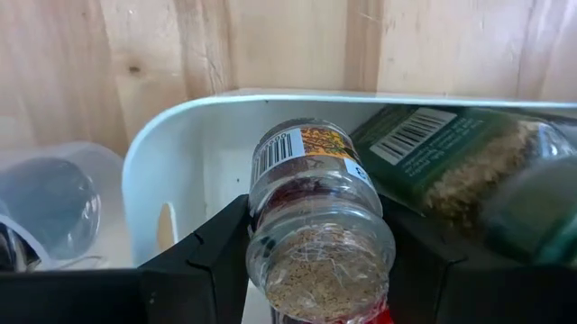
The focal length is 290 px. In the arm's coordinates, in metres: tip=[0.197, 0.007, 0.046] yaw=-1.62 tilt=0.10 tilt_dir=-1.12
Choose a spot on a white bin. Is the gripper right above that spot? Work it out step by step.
White bin: at (194, 135)
Spot straight below the gripper: (315, 210)
Gap right in the image ~ -0.055 m
Gap up in the image ~ 0.017 m
Image right, in the arm's axes = (cos(yaw), sin(yaw)) = (cos(-1.62), sin(-1.62)) = (-0.049, -0.999)
Image up, in the arm's axes = (-sin(yaw), cos(yaw)) = (0.999, -0.049)
Move = gap right * image right + gap up * image up = -0.055 * (-0.049, -0.999) + 0.017 * (0.999, -0.049) = (0.020, 0.054) m
Goal = tip + move = (0.197, 0.007) + (0.020, 0.054) = (0.217, 0.061) m
Length of the move = sqrt(0.020**2 + 0.054**2) = 0.058 m
Lined up (within 0.02 m)? 0.058 >= 0.02, so no
